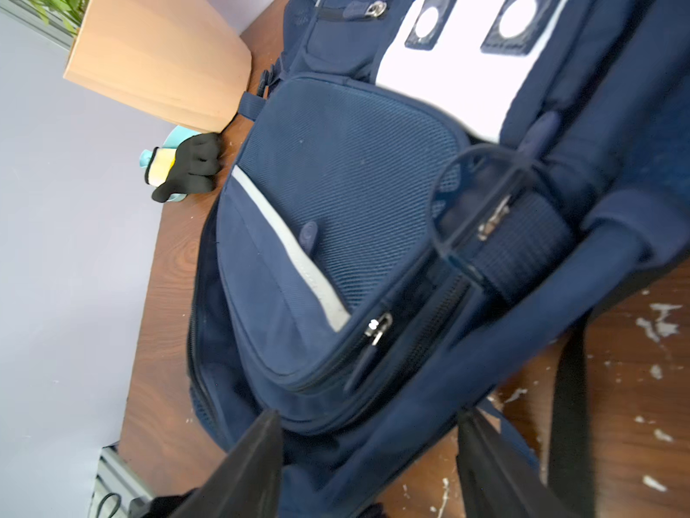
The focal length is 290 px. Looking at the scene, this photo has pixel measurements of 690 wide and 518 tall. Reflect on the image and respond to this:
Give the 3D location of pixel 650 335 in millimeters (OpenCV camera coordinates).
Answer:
(167, 39, 157)

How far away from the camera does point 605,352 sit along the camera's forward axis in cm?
16.7

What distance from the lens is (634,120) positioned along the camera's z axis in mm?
93

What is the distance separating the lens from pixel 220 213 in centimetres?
27.5

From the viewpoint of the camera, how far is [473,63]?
0.130 metres

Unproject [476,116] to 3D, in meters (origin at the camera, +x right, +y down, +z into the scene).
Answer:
(0.056, -0.057, 0.123)

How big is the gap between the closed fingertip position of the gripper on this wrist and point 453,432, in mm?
146

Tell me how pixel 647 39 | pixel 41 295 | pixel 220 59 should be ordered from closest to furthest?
pixel 647 39 < pixel 220 59 < pixel 41 295

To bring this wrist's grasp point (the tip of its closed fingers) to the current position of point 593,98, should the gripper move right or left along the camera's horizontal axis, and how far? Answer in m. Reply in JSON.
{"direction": "right", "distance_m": 0.087}

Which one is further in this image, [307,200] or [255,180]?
[255,180]

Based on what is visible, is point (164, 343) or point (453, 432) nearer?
point (453, 432)

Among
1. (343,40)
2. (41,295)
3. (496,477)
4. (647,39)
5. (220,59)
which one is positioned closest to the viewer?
(496,477)

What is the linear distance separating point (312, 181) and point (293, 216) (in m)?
0.025

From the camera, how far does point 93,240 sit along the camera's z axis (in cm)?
59.3

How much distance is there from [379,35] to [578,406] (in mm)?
247

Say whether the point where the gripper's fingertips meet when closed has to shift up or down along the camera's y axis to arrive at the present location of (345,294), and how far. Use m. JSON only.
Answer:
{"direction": "up", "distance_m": 0.034}

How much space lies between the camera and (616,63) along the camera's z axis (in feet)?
0.332

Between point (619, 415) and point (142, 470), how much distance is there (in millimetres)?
636

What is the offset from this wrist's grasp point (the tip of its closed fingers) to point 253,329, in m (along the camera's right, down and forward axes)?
(-0.060, -0.008, 0.091)

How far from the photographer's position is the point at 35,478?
538mm

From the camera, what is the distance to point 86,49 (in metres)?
0.317

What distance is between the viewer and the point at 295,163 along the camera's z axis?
20.9 cm

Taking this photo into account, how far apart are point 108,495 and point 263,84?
2.328 feet

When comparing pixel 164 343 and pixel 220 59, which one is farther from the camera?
pixel 164 343

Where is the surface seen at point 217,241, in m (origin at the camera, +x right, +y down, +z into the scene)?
(-0.117, -0.015, 0.267)

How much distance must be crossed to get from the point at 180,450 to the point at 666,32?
23.11 inches

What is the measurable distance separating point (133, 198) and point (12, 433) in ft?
1.449
